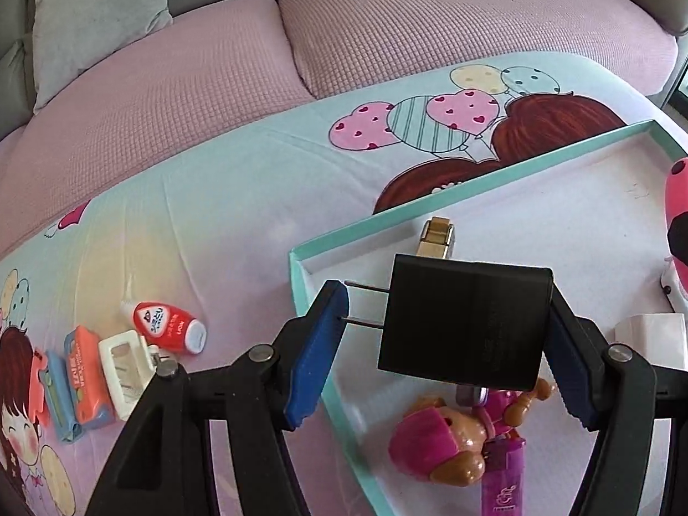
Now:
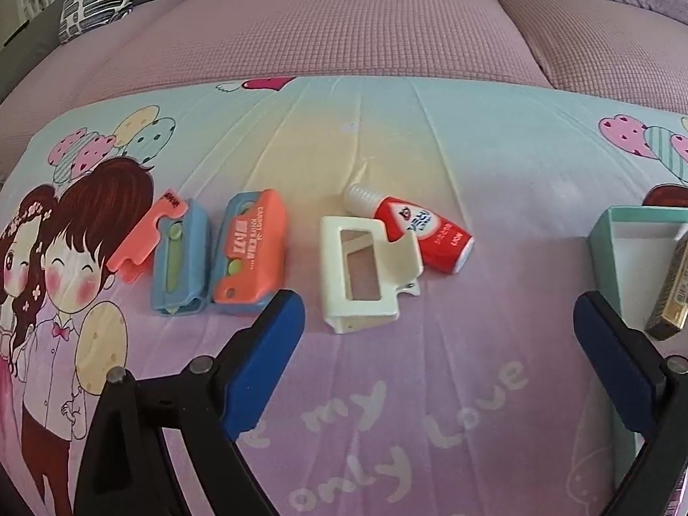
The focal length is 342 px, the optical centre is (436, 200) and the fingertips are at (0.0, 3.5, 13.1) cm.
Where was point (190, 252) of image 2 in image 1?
[59, 392]
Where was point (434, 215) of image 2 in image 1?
[166, 309]
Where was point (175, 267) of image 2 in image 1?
[58, 406]
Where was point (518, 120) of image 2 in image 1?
[243, 169]
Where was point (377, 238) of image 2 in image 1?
[134, 347]
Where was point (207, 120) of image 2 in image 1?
[44, 271]
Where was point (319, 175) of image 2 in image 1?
[108, 296]
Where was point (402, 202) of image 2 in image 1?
[146, 306]
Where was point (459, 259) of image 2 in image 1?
[187, 344]
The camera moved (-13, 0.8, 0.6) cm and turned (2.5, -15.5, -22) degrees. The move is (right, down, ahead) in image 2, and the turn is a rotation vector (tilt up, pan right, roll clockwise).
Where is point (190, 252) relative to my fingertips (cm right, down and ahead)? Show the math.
In image 1: (59, 392)
Lens distortion: too large to triangulate
Estimated depth: about 15.0 cm
Right of the camera: about -13.5 cm
Down from the camera: about 2.8 cm
Offset = (right, down, depth) - fingertips = (-13.5, 2.8, 15.0) - (0.0, 3.5, 13.1) = (-13.5, -0.7, 1.9) cm
Between the fingers? no
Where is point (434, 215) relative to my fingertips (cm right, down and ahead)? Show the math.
In image 1: (166, 309)
Lens distortion: too large to triangulate
Estimated depth: about 18.1 cm
Right of the camera = (x - centre x) * depth / focal length = (434 - 436) * 18.1 / 342 = -0.1 cm
Down from the camera = (y - centre y) * depth / focal length = (215 - 200) * 18.1 / 342 = 0.8 cm
Offset = (right, down, depth) - fingertips = (-0.1, 0.8, 18.1) - (0.0, 3.5, 13.1) = (-0.1, -2.7, 5.0) cm
Between the fingers? no
